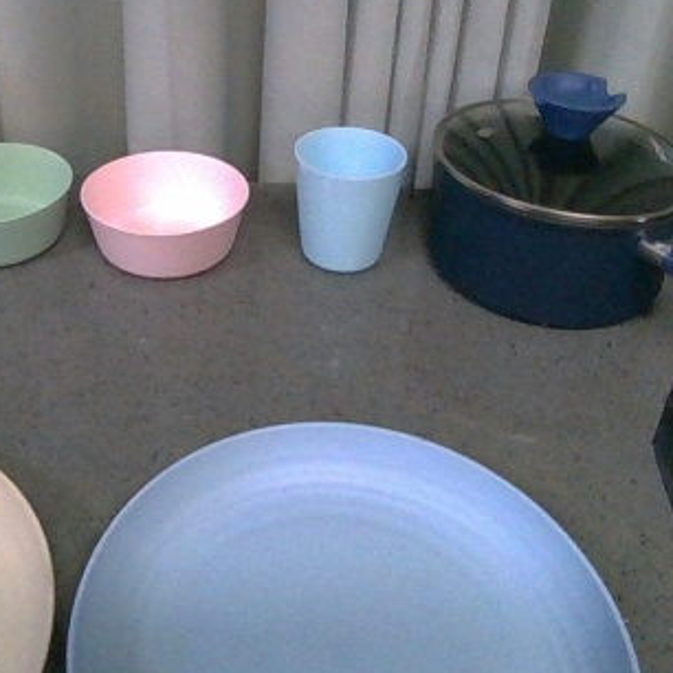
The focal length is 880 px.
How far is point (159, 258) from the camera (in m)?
0.568
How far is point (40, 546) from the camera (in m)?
0.368
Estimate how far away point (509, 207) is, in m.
0.515
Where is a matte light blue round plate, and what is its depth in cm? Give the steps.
Location: (311, 575)
Edges: (84, 575), (597, 575)
Span in pixels = 597 - 84 = 513 px
Physical span ~ 21.4 cm
Distance = focal length * physical span / span in pixels = 880 * 21.4 / 513 = 36.7 cm
